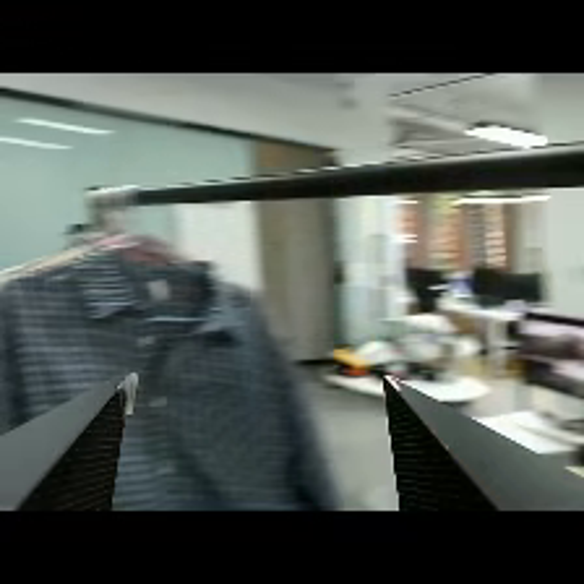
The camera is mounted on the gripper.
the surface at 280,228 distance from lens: 14 ft
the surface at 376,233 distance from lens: 13 ft
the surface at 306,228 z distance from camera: 14 ft
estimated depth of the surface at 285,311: 14 ft
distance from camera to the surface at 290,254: 14 ft
